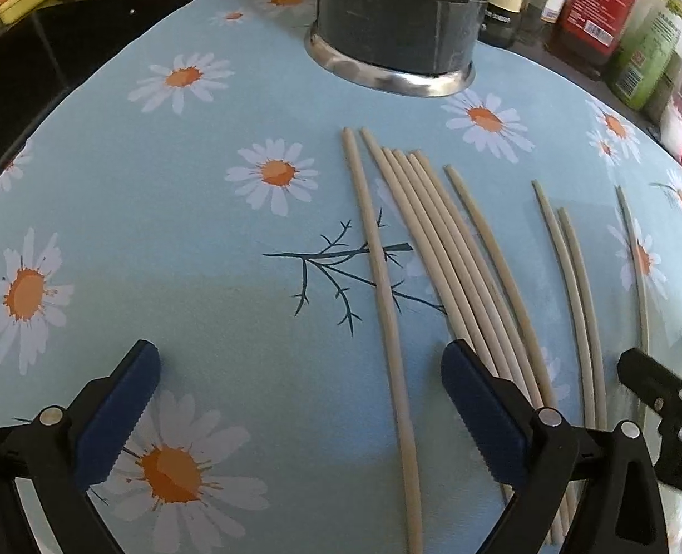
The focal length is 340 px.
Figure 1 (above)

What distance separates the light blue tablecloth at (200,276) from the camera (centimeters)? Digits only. 12.3
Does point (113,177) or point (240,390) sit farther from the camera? point (113,177)
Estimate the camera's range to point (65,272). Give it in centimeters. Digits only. 11.5
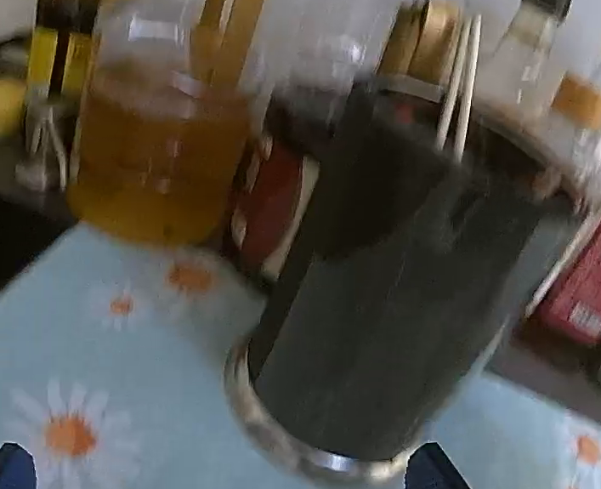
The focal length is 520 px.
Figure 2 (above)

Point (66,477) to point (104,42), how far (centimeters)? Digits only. 23.2
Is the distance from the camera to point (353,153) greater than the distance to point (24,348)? No
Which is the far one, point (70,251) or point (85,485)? point (70,251)
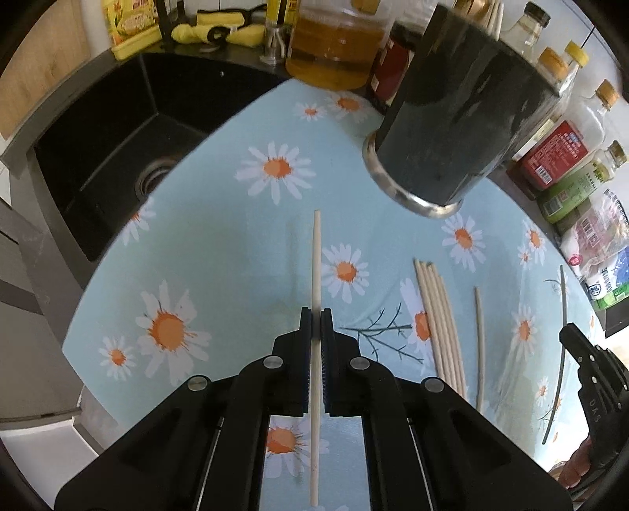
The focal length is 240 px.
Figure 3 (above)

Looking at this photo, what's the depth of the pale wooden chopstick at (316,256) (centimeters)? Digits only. 14.9
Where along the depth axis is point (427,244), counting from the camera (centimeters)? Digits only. 19.3
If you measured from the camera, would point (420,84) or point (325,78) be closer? point (420,84)
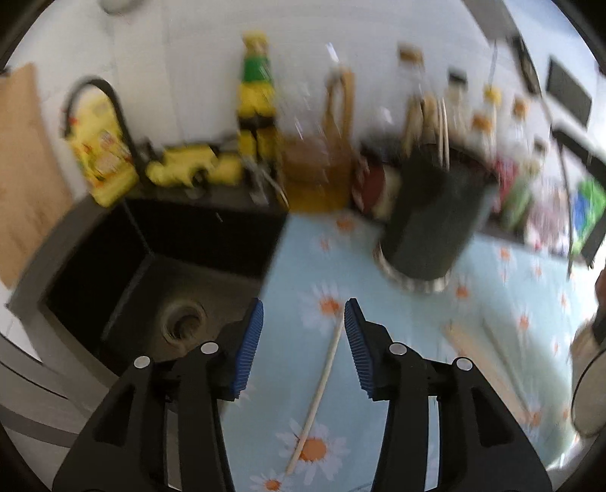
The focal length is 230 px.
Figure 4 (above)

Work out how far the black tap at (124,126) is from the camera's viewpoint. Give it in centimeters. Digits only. 30.0
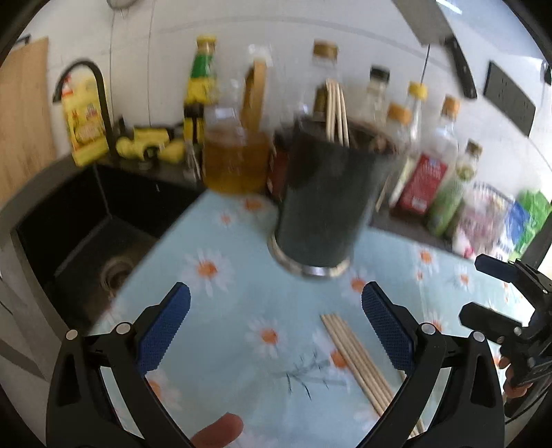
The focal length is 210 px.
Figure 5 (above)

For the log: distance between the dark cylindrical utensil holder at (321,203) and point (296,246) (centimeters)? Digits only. 6.5
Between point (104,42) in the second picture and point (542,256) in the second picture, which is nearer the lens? point (542,256) in the second picture
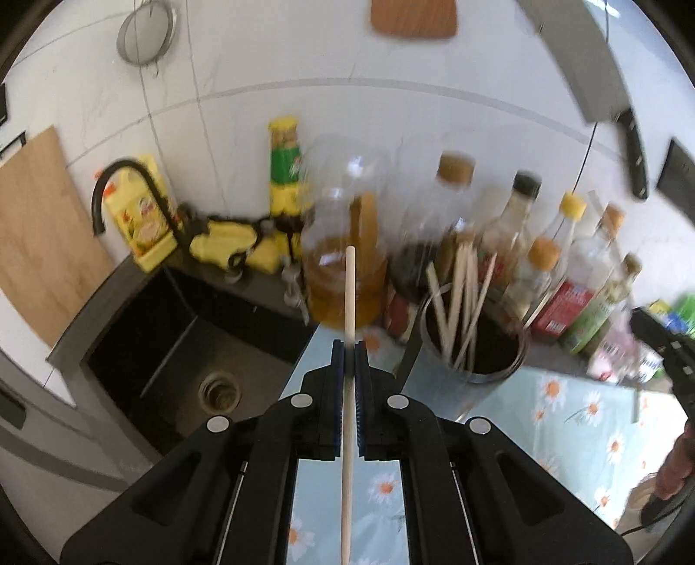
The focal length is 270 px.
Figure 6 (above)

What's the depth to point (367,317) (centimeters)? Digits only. 39.2
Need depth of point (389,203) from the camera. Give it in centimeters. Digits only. 37.5
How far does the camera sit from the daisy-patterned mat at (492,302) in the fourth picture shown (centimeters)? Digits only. 24.2
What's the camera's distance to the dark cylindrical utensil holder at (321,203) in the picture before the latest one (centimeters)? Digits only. 18.8
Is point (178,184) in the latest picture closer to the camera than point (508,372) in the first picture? No
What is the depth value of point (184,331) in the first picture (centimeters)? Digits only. 11.4
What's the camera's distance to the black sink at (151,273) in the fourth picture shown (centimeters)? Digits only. 49.3
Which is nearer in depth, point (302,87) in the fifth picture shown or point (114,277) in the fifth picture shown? point (302,87) in the fifth picture shown
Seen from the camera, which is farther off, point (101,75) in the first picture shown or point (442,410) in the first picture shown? point (101,75) in the first picture shown
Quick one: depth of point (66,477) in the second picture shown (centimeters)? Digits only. 18.6
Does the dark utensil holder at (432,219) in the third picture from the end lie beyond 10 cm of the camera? Yes
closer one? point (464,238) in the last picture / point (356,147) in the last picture point (464,238) in the last picture
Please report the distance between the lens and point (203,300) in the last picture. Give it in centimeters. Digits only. 53.8
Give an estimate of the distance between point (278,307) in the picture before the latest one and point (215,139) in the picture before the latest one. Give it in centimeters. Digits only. 24.4
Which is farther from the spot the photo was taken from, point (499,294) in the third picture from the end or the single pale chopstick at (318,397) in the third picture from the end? point (499,294) in the third picture from the end
